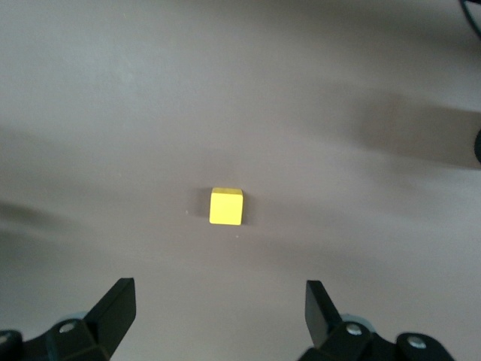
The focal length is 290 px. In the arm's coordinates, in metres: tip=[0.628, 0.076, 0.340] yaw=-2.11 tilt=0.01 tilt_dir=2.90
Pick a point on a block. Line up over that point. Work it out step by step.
Block: at (227, 206)
Going straight down, the gripper lands at: (232, 195)
Gap right in the image ≈ -0.009 m
Gap up in the image ≈ -0.017 m
Image right, in the arm's axes = (cos(yaw), sin(yaw)) = (cos(-2.11), sin(-2.11)) = (-0.513, -0.858)
Image up, in the arm's axes = (-sin(yaw), cos(yaw)) = (0.858, -0.513)
Move = gap right × image right + gap up × image up = -0.009 × (-0.513, -0.858) + (-0.017) × (0.858, -0.513) = (-0.010, 0.016) m
Goal = tip + move = (0.628, 0.076) + (-0.010, 0.016) = (0.618, 0.092) m
Distance to move = √((-0.010)² + 0.016²) = 0.019 m
Lined up to begin with (within 0.02 m)? 0.019 < 0.02, so yes
